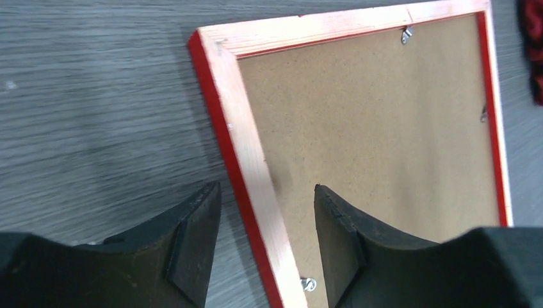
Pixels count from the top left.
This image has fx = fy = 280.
1. what depth is point (29,172) at
about 10.9 centimetres
2. As seen in the photo, which lies farther from the camera: point (401,224) or point (285,73)?
point (401,224)
3. Looking at this photo, would you say point (355,38) is nearer to the camera than point (90,74)? True or false?
false
4. Estimate the distance from the camera to point (273,151).
about 16.1 centimetres
5. Estimate how far from the lens point (232,138) is.
about 13.9 centimetres
6. need distance point (232,138) to point (401,224)
about 17.2 centimetres
